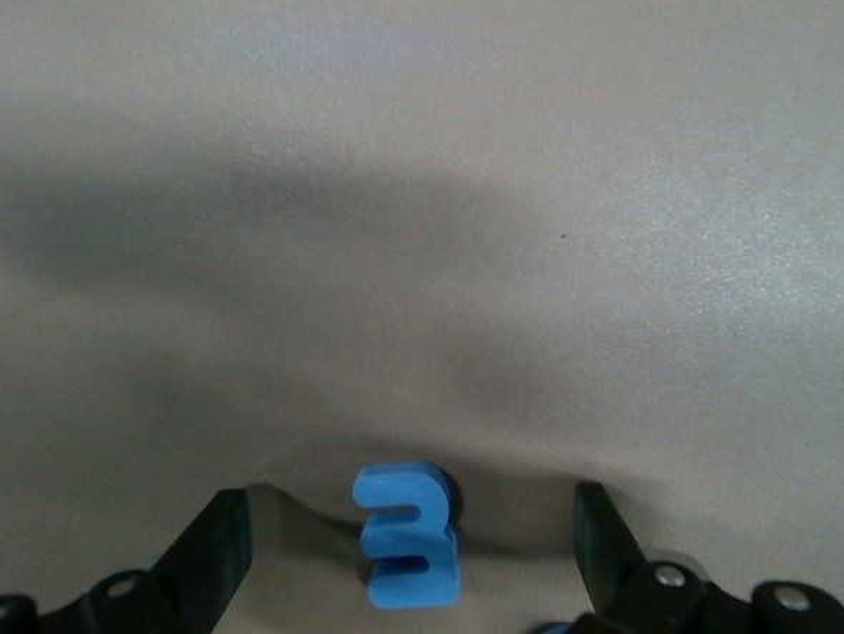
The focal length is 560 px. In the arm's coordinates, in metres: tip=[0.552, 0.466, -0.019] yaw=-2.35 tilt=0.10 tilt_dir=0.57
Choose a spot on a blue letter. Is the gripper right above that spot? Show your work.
Blue letter: pixel (406, 537)
Going straight down, the gripper lands at: (413, 494)
Gap right in the picture: about 0.001 m
Gap up in the picture: about 0.000 m
Picture right, in the arm's axes = (cos(yaw), sin(yaw)) = (cos(-2.35), sin(-2.35)) = (-0.703, -0.711)
Picture up, in the arm's axes = (-sin(yaw), cos(yaw)) = (0.711, -0.703)
Move = gap right * picture right + gap up * picture up = 0.001 * (-0.703, -0.711) + 0.000 * (0.711, -0.703) = (-0.001, -0.001) m
Target = tip + move = (0.552, 0.466) + (-0.001, -0.001) = (0.551, 0.465) m
Distance to move = sqrt((-0.001)^2 + (-0.001)^2) = 0.001 m
Lined up (within 0.02 m)? 0.001 < 0.02, so yes
